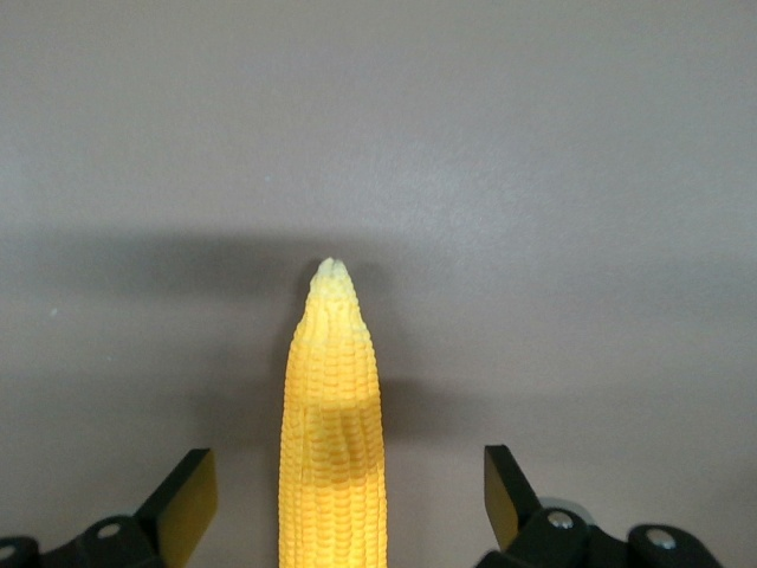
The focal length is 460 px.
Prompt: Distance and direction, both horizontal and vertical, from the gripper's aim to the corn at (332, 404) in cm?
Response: The offset is 0.9 centimetres to the left and 0.8 centimetres up.

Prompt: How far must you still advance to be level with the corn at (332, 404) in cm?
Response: 2.6 centimetres along the approach axis.

